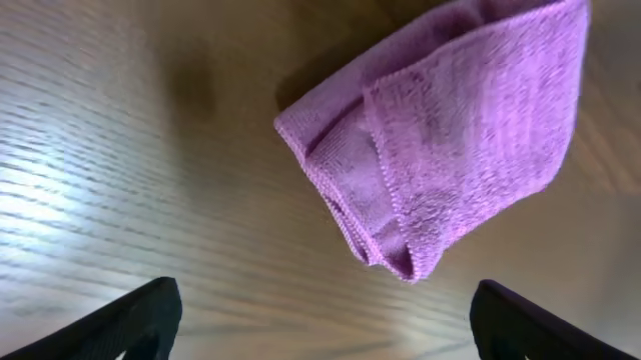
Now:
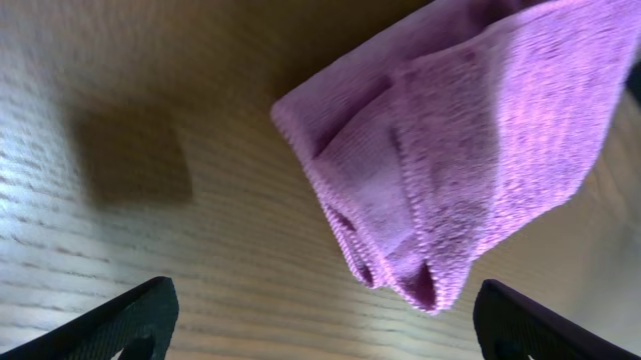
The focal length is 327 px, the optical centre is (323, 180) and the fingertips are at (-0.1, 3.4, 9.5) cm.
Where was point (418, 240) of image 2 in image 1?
[397, 221]
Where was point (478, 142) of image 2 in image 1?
[436, 140]
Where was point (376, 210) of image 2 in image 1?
[359, 197]
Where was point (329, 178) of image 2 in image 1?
[317, 172]
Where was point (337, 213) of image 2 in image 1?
[332, 201]
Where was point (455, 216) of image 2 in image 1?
[428, 201]
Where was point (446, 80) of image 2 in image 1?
[401, 94]
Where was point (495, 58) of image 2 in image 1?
[438, 75]
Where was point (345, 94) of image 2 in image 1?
[328, 107]
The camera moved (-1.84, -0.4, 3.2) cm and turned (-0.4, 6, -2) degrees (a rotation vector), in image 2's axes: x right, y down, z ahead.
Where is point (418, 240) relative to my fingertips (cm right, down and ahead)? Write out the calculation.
In image 1: (397, 221)
Lens distortion: small
Without the rotation = (397, 221) rotated by (0.4, -6, 2) degrees = (360, 220)
Disparity in x = 360 - 418 = -58 px
Pixels from centre = 360 - 323 = 37 px
Depth = (focal length * move right - pixels from centre * move ahead) / disparity = (327 * (-1.84) - 37 * 3.2) / (-58) = (-601.68 - 118.4) / (-58) = -720.08 / (-58) = 12.4 cm
Right of the camera = (x - centre x) * depth / focal length = (418 - 323) * 12.4 / 327 = 3.6 cm
Down from the camera = (y - centre y) * depth / focal length = (240 - 180) * 12.4 / 327 = 2.3 cm
From the fingertips = (right, down, depth) - fingertips = (3.6, 2.3, 12.4) - (-0.1, 3.4, 9.5) = (3.7, -1.1, 2.9) cm
Between the fingers? no
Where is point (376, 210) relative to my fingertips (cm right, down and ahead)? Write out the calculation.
In image 1: (359, 197)
Lens distortion: small
Without the rotation = (359, 197) rotated by (0.4, -6, 2) degrees = (324, 195)
Disparity in x = 324 - 376 = -52 px
Pixels from centre = 324 - 323 = 1 px
Depth = (focal length * move right - pixels from centre * move ahead) / disparity = (327 * (-1.84) - 1 * 3.2) / (-52) = (-601.68 - 3.2) / (-52) = -604.88 / (-52) = 11.6 cm
Right of the camera = (x - centre x) * depth / focal length = (376 - 323) * 11.6 / 327 = 1.9 cm
Down from the camera = (y - centre y) * depth / focal length = (210 - 180) * 11.6 / 327 = 1.1 cm
From the fingertips = (right, down, depth) - fingertips = (1.9, 1.1, 11.6) - (-0.1, 3.4, 9.5) = (2.0, -2.3, 2.1) cm
Between the fingers? no
